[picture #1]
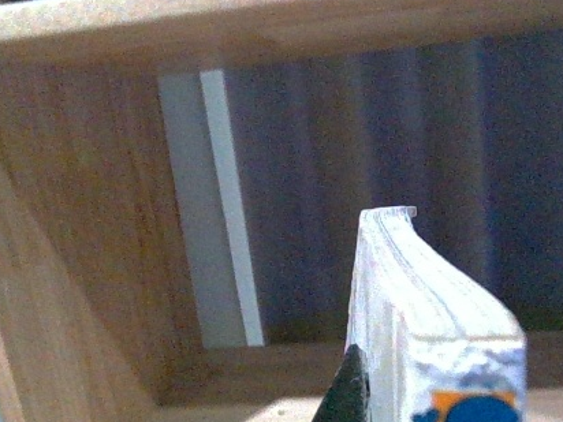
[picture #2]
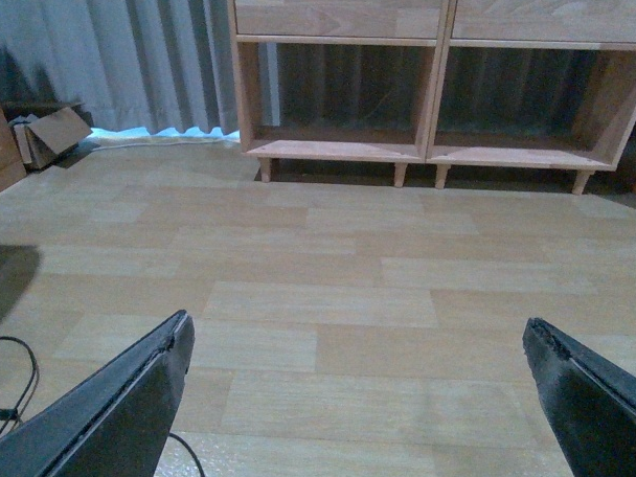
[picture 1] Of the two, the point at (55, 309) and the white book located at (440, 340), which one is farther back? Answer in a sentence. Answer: When the point at (55, 309) and the white book located at (440, 340) are compared by camera distance, the farther is the point at (55, 309).
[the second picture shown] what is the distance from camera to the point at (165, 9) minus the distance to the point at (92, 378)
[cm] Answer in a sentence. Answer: Taking the point at (92, 378) as the reference, the point at (165, 9) is farther away by 150.3 cm.
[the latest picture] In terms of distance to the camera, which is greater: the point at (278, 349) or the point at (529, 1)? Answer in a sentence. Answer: Depth comparison of the point at (278, 349) and the point at (529, 1): the farther is the point at (529, 1).
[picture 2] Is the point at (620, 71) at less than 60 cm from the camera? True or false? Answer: False.
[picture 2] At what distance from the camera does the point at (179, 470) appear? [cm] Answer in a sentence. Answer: The distance between the lens and the point at (179, 470) is 60.0 cm.
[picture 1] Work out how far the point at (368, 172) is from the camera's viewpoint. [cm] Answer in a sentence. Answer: The point at (368, 172) appears at a camera distance of 67.6 cm.
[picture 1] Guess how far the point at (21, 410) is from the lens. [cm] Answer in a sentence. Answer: The distance from the camera to the point at (21, 410) is 34.6 cm.
